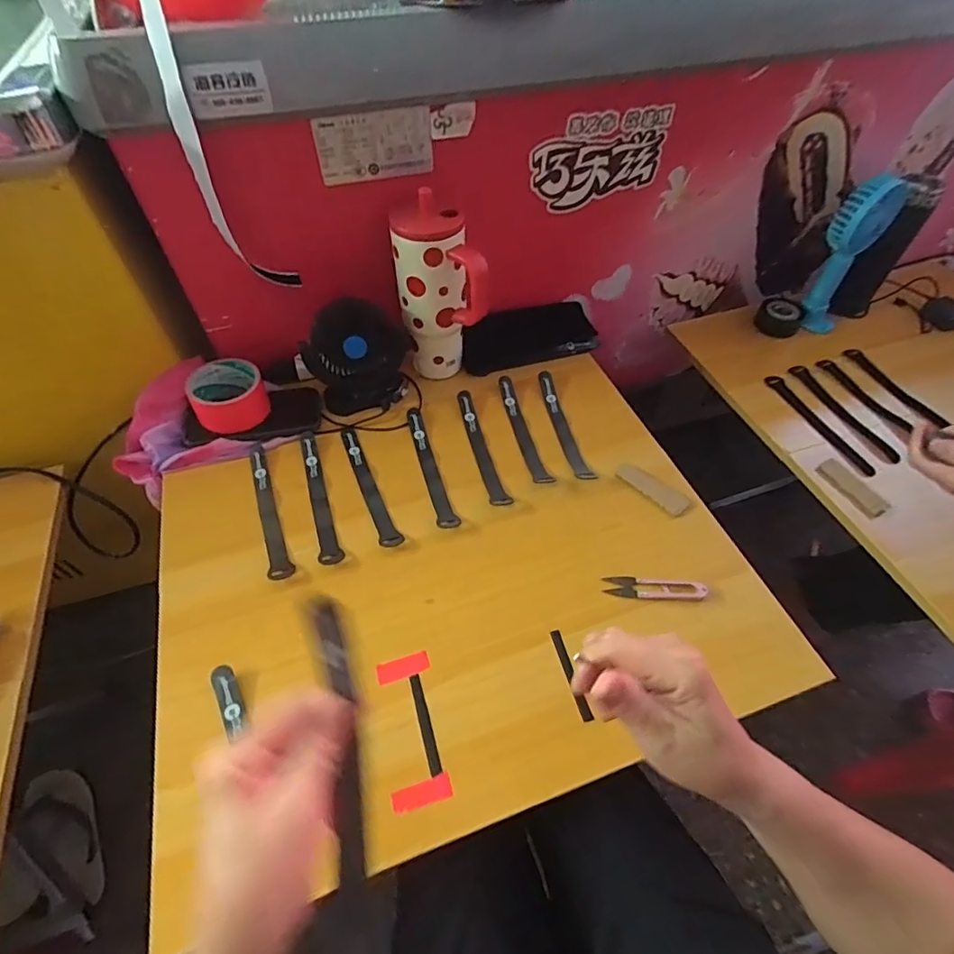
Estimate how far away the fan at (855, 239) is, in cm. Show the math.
Edge pixels: (891, 173), (802, 328)
Actual size ≈ 27.1 cm
Apparent size = √((891 - 802)² + (328 - 173)²) = 179 px
Focal length ≈ 510 px
Distance = focal length × actual size / apparent size = 510 × 27.1 / 179 = 77.2 cm
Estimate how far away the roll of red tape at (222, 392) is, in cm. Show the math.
Edge pixels: (186, 397), (269, 397)
Actual size ≈ 10.3 cm
Apparent size = 269 - 186 = 83 px
Distance = focal length × actual size / apparent size = 510 × 10.3 / 83 = 63.3 cm
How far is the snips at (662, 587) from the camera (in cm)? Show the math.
Edge pixels: (606, 585), (709, 593)
Actual size ≈ 10.6 cm
Apparent size = √((709 - 606)² + (593 - 585)²) = 103 px
Distance = focal length × actual size / apparent size = 510 × 10.6 / 103 = 52.5 cm
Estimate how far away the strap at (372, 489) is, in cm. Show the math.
Edge pixels: (342, 431), (395, 547)
Actual size ≈ 15.2 cm
Apparent size = √((395 - 342)² + (547 - 431)²) = 128 px
Distance = focal length × actual size / apparent size = 510 × 15.2 / 128 = 60.6 cm
